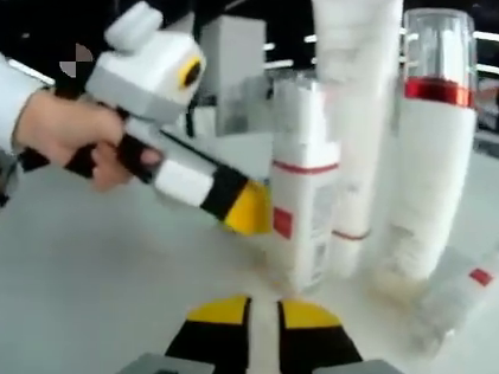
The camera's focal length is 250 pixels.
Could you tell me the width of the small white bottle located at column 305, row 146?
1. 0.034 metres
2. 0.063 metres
1
